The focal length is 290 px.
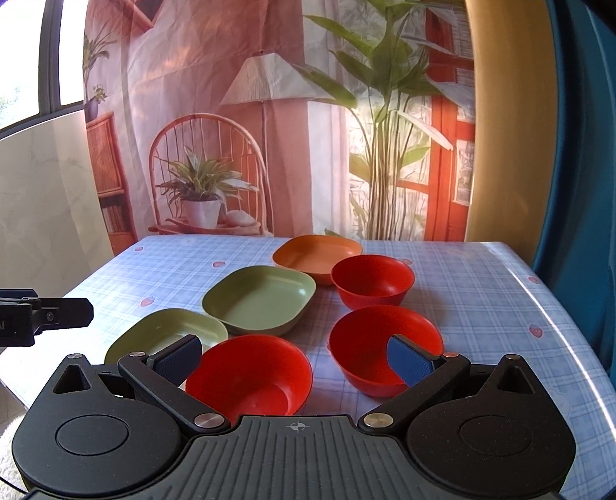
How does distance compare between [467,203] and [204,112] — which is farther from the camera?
[204,112]

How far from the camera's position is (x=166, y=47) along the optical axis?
579 millimetres

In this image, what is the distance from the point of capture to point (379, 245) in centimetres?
59.3

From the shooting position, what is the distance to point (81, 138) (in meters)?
0.829

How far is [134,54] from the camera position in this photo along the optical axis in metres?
0.603

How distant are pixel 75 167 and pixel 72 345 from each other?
0.964 m

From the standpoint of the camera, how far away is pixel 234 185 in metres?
0.747

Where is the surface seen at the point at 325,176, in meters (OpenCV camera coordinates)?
(0.067, -0.226, 0.675)

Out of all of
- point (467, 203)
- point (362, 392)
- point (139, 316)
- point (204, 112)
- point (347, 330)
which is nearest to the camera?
point (362, 392)

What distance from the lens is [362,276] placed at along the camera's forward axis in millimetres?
432

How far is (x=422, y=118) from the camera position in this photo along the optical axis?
53.4cm

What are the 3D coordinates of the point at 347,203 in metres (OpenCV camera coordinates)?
(0.122, -0.162, 0.692)

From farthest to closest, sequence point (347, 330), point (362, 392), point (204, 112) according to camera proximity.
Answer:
point (204, 112)
point (347, 330)
point (362, 392)

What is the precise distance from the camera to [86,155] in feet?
2.846

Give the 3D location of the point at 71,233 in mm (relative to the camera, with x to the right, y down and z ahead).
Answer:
(-986, -158, 967)

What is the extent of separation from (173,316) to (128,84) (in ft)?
2.659

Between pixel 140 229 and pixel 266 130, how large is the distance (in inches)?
23.85

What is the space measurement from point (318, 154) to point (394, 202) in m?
0.215

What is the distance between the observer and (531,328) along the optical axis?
31.3 centimetres

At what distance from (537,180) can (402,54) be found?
0.476m

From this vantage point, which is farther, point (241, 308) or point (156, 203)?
point (156, 203)

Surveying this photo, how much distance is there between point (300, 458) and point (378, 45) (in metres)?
0.708

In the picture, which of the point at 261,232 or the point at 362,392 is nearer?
the point at 362,392
